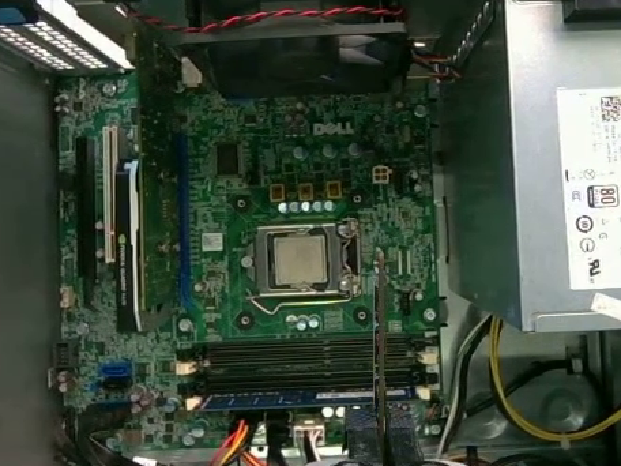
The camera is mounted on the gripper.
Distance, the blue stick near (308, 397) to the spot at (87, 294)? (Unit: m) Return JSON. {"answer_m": 0.152}
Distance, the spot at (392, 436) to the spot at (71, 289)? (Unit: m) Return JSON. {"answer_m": 0.280}
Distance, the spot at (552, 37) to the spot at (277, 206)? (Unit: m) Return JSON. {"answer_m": 0.197}
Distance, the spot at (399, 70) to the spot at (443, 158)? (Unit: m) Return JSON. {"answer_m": 0.104}
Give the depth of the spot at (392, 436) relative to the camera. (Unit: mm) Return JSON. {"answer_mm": 135}
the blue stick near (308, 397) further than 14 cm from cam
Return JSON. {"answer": true}
